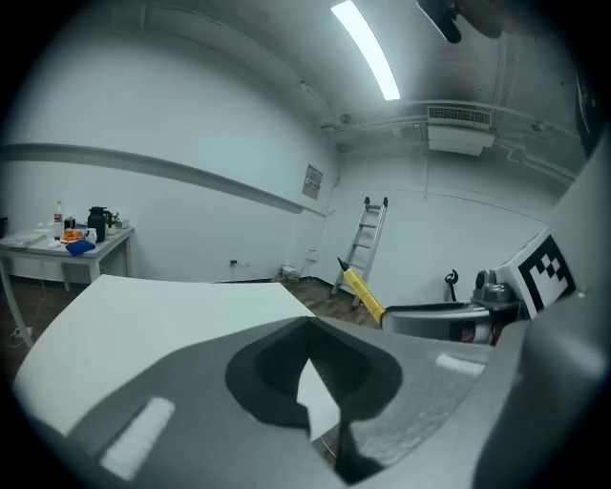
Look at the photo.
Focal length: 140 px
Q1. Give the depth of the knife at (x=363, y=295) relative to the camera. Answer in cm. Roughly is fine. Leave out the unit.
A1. 18

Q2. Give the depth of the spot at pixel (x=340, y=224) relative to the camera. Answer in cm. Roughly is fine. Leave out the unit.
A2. 269

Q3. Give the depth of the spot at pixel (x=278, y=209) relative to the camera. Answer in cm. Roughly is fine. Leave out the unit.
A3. 224

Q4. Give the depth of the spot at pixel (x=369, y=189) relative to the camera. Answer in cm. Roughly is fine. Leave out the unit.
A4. 237

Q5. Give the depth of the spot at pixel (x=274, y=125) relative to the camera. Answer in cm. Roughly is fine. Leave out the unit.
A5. 168

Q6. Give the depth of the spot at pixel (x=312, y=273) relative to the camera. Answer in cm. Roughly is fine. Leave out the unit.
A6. 299

